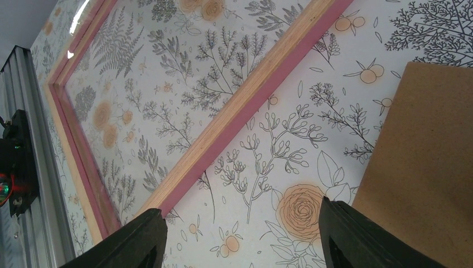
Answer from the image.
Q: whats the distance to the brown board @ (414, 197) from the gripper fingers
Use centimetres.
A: 11 cm.
